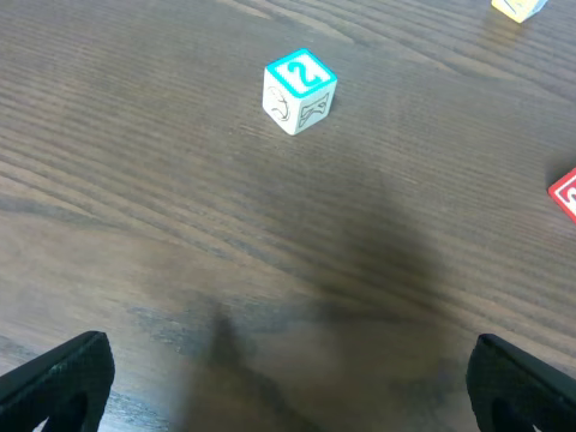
Need to know the nearer one: the surface at (157, 264) or the surface at (509, 167). That's the surface at (157, 264).
Need to know the nearer one: the surface at (334, 384) or the surface at (300, 169). That's the surface at (334, 384).
Estimate how far from the lens the surface at (462, 184) is. In cm, please. Around 22.4 centimetres.
The surface at (504, 223) closer than 50 centimetres to the lens? Yes
